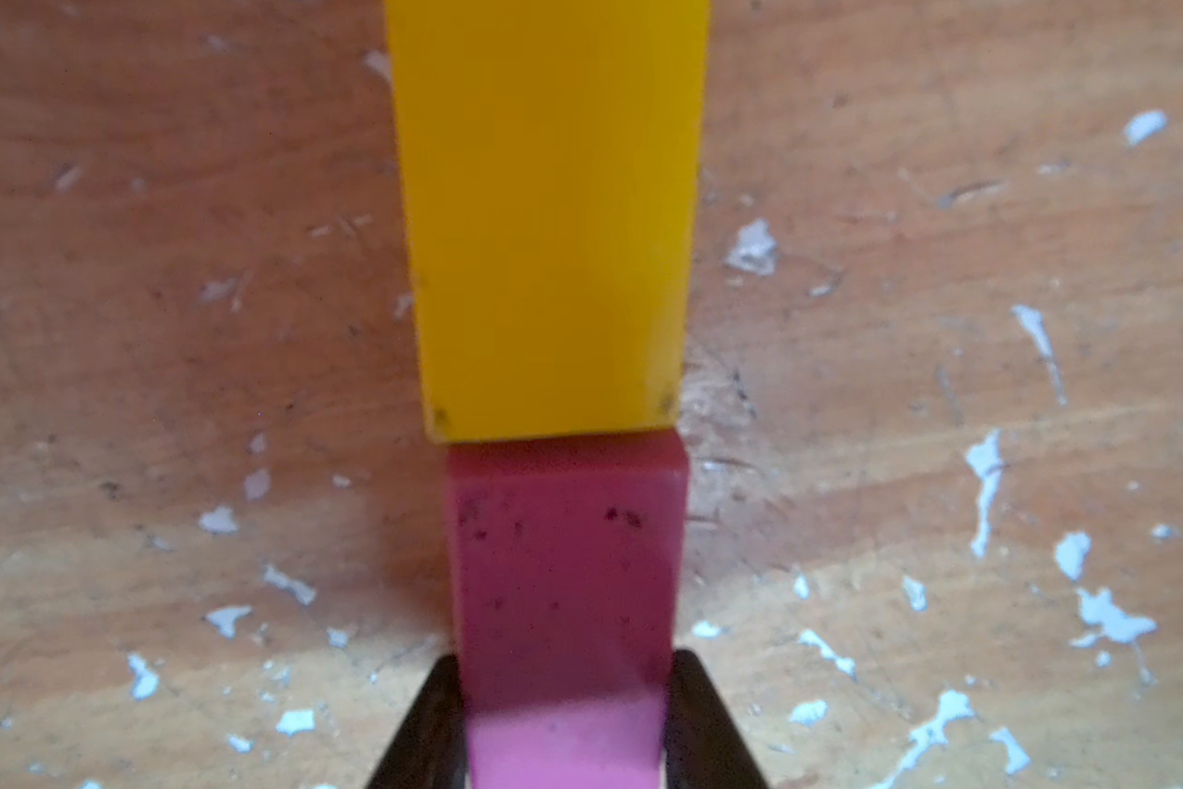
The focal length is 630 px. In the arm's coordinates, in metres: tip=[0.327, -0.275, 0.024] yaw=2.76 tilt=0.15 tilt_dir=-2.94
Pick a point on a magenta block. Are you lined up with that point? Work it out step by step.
Magenta block: pixel (565, 620)
Spot straight below the gripper: (565, 682)
Offset right in the image: about -0.001 m
Offset up in the image: about 0.021 m
Image right, in the arm's axes = (cos(yaw), sin(yaw)) = (cos(2.76), sin(2.76)) = (-0.928, 0.372)
Image up, in the arm's axes = (-sin(yaw), cos(yaw)) = (-0.372, -0.928)
Move = offset right * image right + offset up * image up = -0.001 * (-0.928, 0.372) + 0.021 * (-0.372, -0.928) = (-0.007, -0.020) m
Goal = tip + move = (0.327, -0.275) + (-0.007, -0.020) = (0.320, -0.295) m
Distance to move = sqrt((-0.007)^2 + (-0.020)^2) = 0.021 m
Lined up (within 0.02 m)? 0.021 >= 0.02, so no
